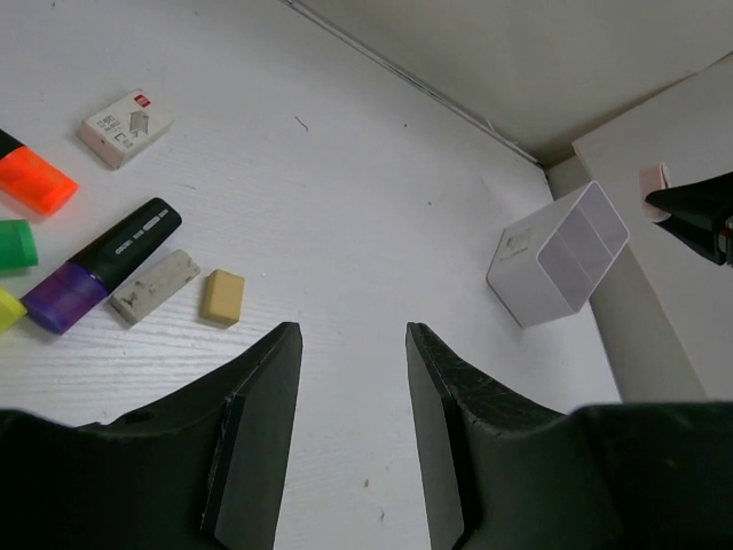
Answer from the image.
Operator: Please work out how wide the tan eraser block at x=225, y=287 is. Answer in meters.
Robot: 0.024
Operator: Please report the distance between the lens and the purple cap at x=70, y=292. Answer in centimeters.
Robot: 23.0
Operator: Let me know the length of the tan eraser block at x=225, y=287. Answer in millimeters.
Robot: 34
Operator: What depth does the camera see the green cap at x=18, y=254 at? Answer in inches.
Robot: 8.7
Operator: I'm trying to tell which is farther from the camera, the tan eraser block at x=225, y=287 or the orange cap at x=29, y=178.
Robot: tan eraser block
